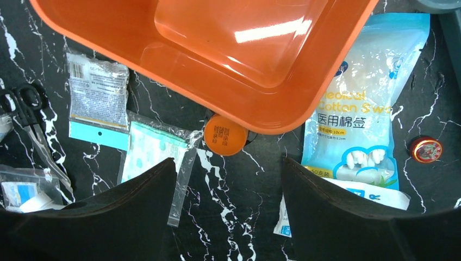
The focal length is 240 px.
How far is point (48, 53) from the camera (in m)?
0.26
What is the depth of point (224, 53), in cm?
23.1
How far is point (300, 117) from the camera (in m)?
0.11
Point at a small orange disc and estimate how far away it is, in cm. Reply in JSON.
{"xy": [226, 135], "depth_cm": 15.3}
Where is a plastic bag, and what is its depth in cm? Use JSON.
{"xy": [348, 135], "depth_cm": 21.7}
